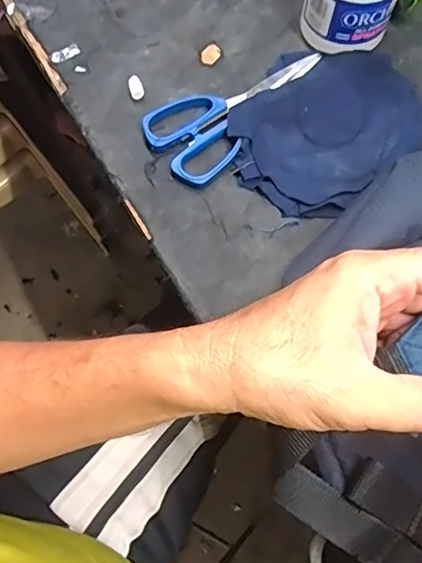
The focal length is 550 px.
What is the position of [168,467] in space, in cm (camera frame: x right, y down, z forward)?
(-3.9, 16.9, 50.2)

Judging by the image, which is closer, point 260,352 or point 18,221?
point 260,352

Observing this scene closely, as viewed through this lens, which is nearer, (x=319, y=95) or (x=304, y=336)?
(x=304, y=336)

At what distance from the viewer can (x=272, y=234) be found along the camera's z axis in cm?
45.1

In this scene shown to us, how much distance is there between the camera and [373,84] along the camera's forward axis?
1.616 feet

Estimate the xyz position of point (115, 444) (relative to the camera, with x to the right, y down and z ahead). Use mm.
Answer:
(-84, 143, 484)

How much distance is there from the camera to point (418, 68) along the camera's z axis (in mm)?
509

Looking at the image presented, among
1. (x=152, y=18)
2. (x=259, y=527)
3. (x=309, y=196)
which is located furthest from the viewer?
(x=259, y=527)

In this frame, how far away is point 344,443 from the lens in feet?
1.074

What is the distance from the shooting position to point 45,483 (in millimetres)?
462

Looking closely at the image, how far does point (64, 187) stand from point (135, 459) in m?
0.682

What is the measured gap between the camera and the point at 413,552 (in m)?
0.305

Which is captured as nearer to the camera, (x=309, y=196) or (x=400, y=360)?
(x=400, y=360)

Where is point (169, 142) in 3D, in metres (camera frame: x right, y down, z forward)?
(-0.036, -0.120, 0.469)

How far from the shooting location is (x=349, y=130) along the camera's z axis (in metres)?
0.472

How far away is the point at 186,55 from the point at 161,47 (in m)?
0.027

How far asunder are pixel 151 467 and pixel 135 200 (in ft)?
0.772

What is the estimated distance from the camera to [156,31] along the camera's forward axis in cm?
52.4

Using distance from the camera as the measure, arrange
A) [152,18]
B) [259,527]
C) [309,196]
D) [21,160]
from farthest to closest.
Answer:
1. [259,527]
2. [21,160]
3. [152,18]
4. [309,196]

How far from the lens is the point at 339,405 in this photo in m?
0.241

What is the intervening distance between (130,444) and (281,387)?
0.278 m

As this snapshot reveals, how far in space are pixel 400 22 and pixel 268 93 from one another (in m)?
0.161

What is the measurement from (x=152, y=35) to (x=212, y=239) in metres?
0.223
